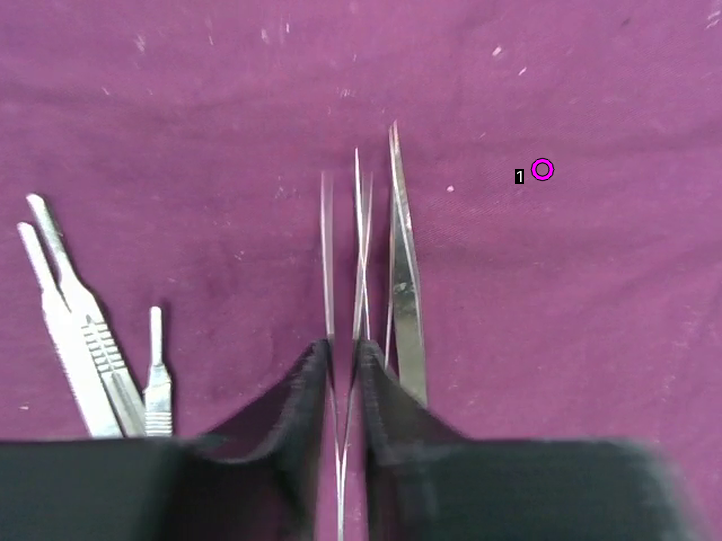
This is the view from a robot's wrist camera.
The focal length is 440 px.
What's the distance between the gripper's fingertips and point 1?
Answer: About 9.6 centimeters from point 1.
